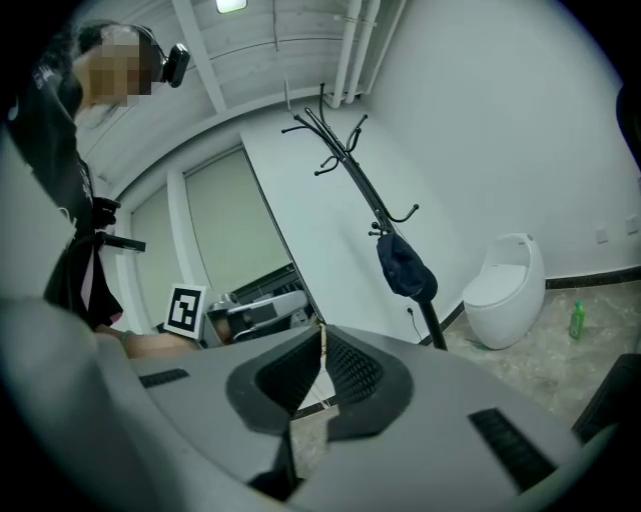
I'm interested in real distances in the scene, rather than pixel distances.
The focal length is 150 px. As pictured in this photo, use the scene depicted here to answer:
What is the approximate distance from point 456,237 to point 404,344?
1.768m

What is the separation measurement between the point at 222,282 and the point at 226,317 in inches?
51.25

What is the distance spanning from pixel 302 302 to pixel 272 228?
1.219 m

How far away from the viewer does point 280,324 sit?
18.5 cm

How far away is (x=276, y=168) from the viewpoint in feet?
3.899

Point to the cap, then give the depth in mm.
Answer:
(405, 265), 426 mm

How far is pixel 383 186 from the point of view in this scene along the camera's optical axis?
124.0 cm

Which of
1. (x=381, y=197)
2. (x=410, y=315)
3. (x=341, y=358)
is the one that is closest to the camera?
(x=341, y=358)

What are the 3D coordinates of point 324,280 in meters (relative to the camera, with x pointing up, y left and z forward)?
(-0.201, -0.015, 1.077)

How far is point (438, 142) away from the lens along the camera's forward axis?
1042 mm

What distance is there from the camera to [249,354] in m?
0.065

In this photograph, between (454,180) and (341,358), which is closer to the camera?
(341,358)

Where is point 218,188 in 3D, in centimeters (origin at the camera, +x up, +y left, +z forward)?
(66.8, 107.0, 132.8)

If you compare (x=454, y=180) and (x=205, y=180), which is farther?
(x=205, y=180)

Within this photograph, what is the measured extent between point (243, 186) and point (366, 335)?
166.1 centimetres

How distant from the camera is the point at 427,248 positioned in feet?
3.886

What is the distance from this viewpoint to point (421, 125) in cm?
108.5

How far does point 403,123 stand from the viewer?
123.9cm
